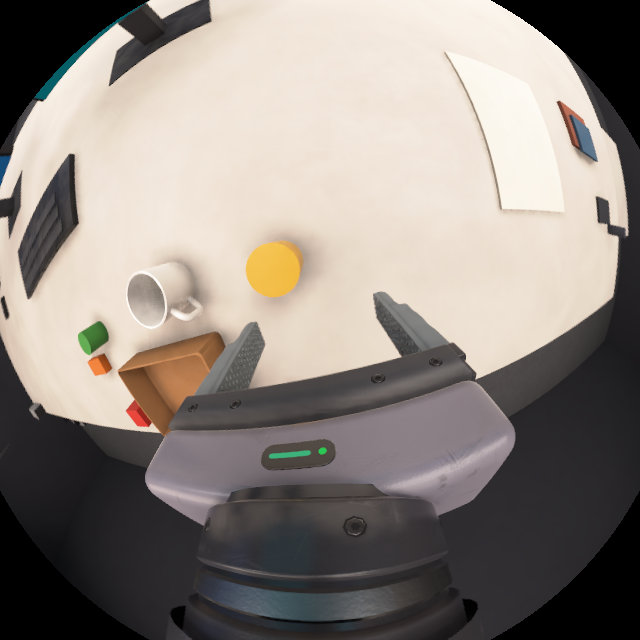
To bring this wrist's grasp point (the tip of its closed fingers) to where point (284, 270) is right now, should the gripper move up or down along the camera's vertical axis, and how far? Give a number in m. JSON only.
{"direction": "up", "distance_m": 0.058}

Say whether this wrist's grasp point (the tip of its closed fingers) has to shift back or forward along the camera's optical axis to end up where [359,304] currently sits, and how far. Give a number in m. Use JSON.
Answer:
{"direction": "forward", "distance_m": 0.167}

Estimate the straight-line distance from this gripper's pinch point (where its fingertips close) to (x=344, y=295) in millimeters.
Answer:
171

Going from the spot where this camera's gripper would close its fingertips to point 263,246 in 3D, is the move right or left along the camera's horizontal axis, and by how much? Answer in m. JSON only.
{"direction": "left", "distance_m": 0.063}

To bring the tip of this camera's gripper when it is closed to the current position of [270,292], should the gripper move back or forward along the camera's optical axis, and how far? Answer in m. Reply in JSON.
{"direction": "forward", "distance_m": 0.074}

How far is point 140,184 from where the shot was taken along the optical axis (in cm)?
25.0

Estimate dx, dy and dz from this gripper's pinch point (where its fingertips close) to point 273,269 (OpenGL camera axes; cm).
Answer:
(-5.2, 5.9, -6.3)

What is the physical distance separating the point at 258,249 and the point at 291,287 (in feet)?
0.198

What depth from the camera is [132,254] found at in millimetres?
300

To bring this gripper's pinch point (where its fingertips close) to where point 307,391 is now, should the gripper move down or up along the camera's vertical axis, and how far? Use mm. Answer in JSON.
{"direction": "down", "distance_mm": 24}

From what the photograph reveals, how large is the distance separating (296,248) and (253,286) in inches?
3.33

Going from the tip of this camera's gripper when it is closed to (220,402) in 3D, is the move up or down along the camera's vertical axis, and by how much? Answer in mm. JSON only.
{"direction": "down", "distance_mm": 31}

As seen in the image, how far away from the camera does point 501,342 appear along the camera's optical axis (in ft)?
1.294

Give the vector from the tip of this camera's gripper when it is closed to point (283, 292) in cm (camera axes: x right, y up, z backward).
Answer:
(-4.1, 3.3, -7.5)

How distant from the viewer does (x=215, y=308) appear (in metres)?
0.349

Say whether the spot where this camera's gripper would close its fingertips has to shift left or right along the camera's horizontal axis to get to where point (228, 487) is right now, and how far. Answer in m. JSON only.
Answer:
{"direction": "left", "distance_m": 0.020}

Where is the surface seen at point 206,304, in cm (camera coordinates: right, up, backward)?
(-19.8, 2.7, -34.6)

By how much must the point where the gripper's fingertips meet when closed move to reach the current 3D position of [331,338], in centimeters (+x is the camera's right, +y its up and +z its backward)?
(2.3, -3.2, -19.0)

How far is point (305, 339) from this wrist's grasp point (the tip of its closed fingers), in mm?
194

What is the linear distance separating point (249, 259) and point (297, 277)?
0.203 feet
